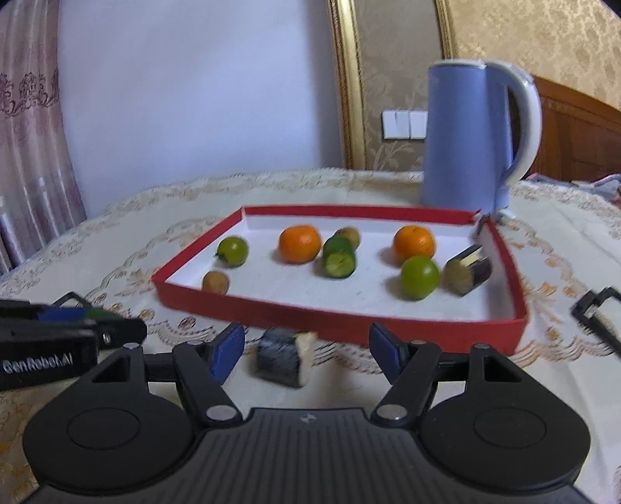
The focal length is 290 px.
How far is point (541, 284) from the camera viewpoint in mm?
224

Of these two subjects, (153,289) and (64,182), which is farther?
(64,182)

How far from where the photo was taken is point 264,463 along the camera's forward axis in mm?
42

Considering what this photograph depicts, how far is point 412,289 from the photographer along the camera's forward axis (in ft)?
0.745

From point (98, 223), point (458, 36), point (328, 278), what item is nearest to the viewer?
point (328, 278)

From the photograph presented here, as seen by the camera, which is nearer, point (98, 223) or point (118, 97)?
point (98, 223)

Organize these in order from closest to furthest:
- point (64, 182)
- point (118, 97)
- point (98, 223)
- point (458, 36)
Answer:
point (98, 223) < point (458, 36) < point (118, 97) < point (64, 182)

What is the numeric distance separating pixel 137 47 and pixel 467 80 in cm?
119.3

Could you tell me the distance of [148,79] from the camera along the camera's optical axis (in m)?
0.853

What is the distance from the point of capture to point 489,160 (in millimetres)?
324

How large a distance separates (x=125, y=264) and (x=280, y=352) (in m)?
0.319

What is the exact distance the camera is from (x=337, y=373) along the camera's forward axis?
0.181 metres

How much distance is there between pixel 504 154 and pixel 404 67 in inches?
25.02

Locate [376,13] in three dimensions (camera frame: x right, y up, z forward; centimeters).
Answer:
(22.1, 78.3, 66.0)

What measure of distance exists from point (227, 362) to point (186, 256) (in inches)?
8.65

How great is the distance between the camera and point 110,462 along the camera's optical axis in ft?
0.111

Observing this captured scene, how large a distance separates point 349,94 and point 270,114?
29.5 centimetres

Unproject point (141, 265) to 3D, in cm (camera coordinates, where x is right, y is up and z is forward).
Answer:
(-22.7, -0.9, 35.1)

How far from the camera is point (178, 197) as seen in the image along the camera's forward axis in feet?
2.077

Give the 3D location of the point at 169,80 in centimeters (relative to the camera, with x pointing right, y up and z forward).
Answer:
(-52.4, 68.1, 86.1)

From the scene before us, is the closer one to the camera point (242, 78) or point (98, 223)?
point (98, 223)

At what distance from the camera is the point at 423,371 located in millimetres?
73

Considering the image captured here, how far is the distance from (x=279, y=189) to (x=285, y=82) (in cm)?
56.0
